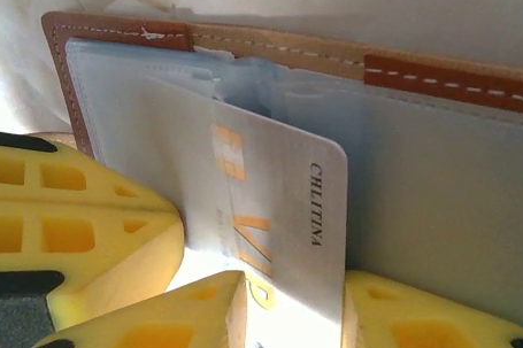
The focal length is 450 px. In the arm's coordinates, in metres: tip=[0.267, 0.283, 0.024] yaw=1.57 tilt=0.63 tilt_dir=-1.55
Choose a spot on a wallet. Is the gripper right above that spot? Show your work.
Wallet: pixel (502, 184)
Going straight down, the gripper lands at: (292, 291)
Offset right in the picture ~ 0.032 m
Offset up in the picture ~ 0.033 m
Picture right, in the arm's axes = (cos(yaw), sin(yaw)) = (cos(1.57), sin(1.57)) = (0.001, 1.000)
Picture up, in the arm's axes = (-sin(yaw), cos(yaw)) = (-1.000, 0.001)
Move = offset right * picture right + offset up * picture up = 0.032 * (0.001, 1.000) + 0.033 * (-1.000, 0.001) = (-0.033, 0.032) m
New position = tip + move = (0.267, 0.283) + (-0.033, 0.032) = (0.234, 0.315) m
Distance to move = sqrt((-0.033)**2 + 0.032**2) = 0.046 m
Lined up (within 0.02 m)? 0.046 >= 0.02, so no
